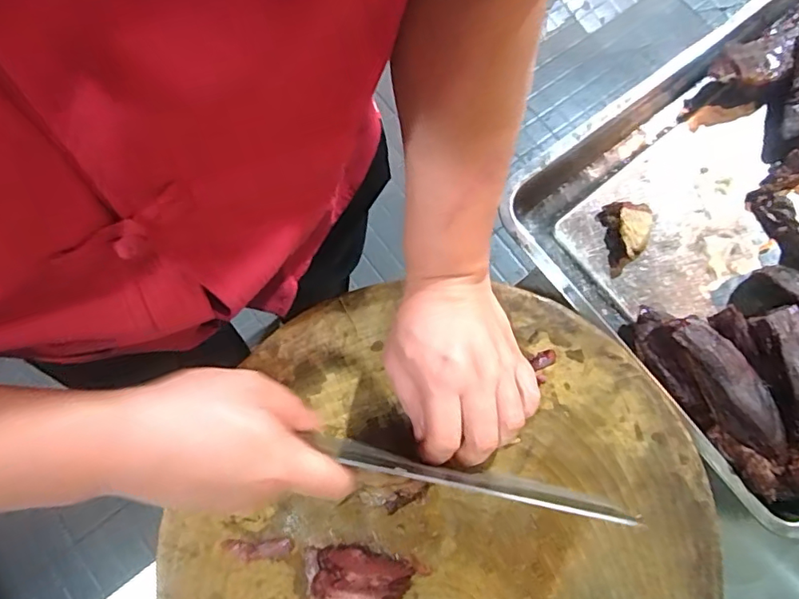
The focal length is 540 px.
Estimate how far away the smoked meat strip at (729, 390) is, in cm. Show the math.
Opposite edges: (691, 317), (782, 463)
Real span ≈ 14.4 cm
Span in pixels = √((782 - 691)² + (463 - 317)²) = 172 px
Distance from the camera = focal length · real span / span in pixels = 540 · 14.4 / 172 = 45.2 cm
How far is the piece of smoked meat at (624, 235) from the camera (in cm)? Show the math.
Opposite edges: (615, 201), (615, 278)
Real span ≈ 7.5 cm
Span in pixels = 278 - 201 = 77 px
Distance from the camera = focal length · real span / span in pixels = 540 · 7.5 / 77 = 52.6 cm
